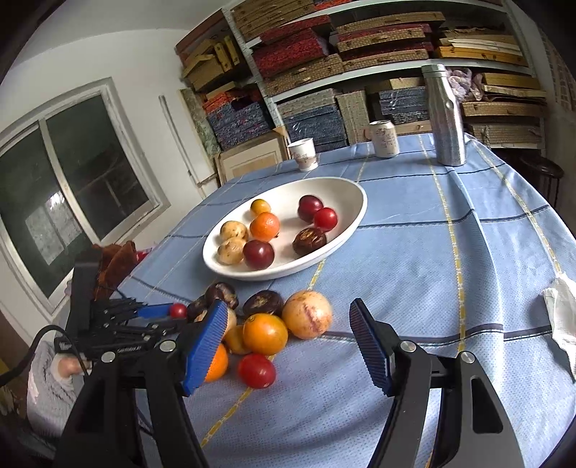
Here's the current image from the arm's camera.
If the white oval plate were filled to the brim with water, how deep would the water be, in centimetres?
3
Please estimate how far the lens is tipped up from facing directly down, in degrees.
61
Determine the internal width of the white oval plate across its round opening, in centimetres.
25
